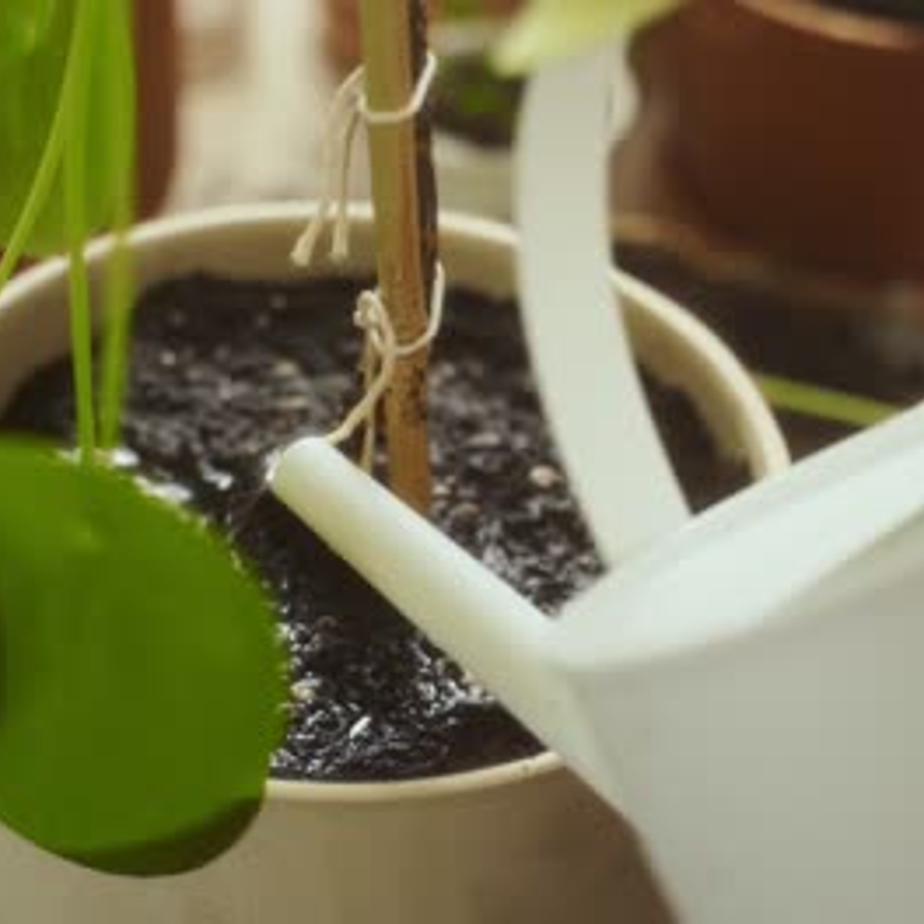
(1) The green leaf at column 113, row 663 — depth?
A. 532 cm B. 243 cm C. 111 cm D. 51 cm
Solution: D
